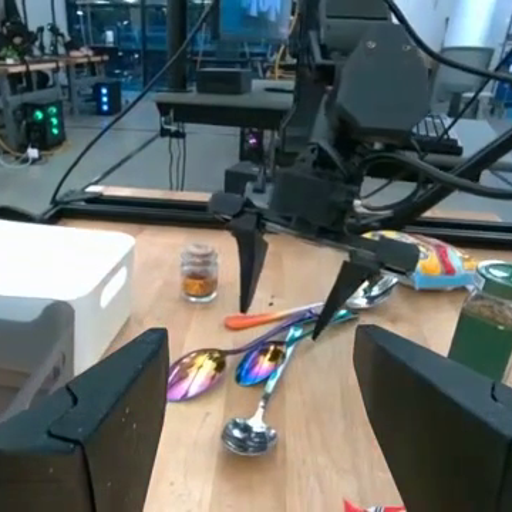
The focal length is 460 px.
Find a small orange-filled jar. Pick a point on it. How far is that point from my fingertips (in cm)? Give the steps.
Where the fingertips would meet: pixel (258, 341), depth ≈ 11.0 cm
Small orange-filled jar: pixel (201, 270), depth ≈ 49.2 cm
Forward = object depth - fingertip depth = 49.2 - 11.0 = 38.2 cm
Right of the fingertips ≈ -2.5 cm
Down from the fingertips ≈ -0.8 cm
Total distance = sqrt(forward^2 + right^2 + down^2) = sqrt(38.2^2 + (-2.5)^2 + (-0.8)^2) = 38.3 cm
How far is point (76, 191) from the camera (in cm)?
77.2
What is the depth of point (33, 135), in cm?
445.8
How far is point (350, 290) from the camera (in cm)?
37.2
